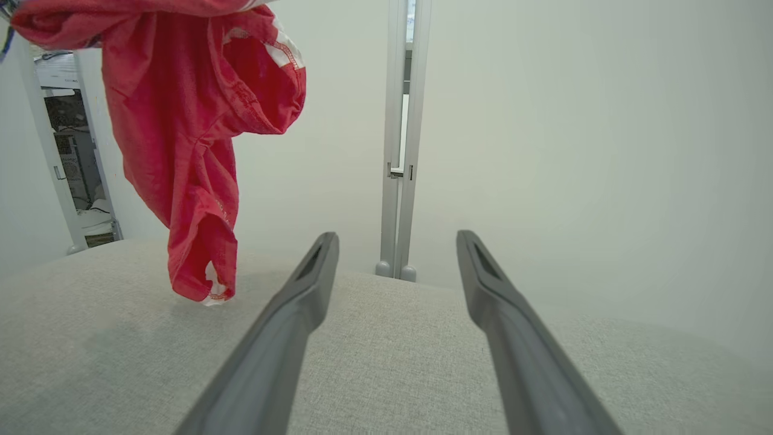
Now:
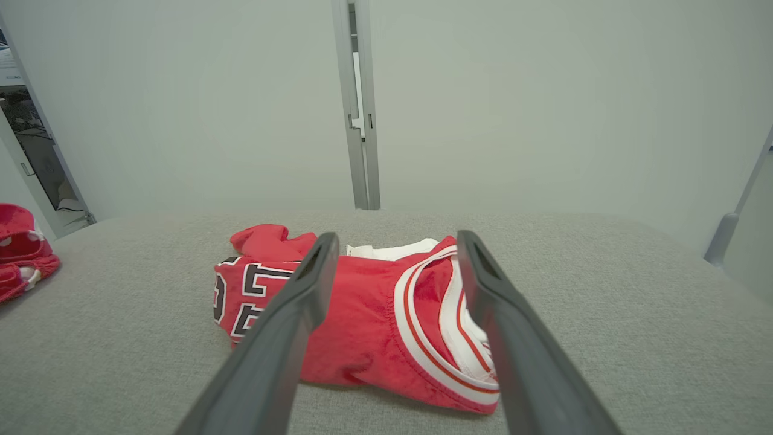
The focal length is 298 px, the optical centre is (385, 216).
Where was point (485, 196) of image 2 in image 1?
[531, 272]
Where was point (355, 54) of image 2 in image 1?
[405, 97]
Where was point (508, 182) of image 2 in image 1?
[560, 261]
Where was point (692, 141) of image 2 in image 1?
out of view
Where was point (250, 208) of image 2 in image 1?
[271, 242]
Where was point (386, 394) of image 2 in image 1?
out of view
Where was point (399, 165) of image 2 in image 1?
[436, 223]
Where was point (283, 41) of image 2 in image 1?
[331, 80]
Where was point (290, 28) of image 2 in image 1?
[341, 67]
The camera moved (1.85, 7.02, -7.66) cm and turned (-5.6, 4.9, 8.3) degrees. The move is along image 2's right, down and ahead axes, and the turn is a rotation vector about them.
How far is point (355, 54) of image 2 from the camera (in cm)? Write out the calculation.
In image 1: (405, 97)
Lens distortion: small
With the camera's turn undone = (405, 97) rotated by (5.6, -4.9, -8.3) degrees = (360, 62)
Disparity in y = 62 − 54 = 8 px, too small to triangulate
Depth ≈ 70.9 cm
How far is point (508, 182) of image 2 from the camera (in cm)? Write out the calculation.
In image 1: (560, 261)
Lens distortion: small
With the camera's turn undone = (560, 261) rotated by (5.6, -4.9, -8.3) degrees = (529, 208)
Disparity in y = 208 − 182 = 26 px
Pixels from centre = 208 − 216 = -8 px
Depth = (focal length × move down − pixels from centre × move ahead) ÷ disparity = (298 × 7.02 − (-8) × (-7.66)) ÷ 26 = (2091.96 − 61.28) ÷ 26 = 2030.68 ÷ 26 = 78.1 cm
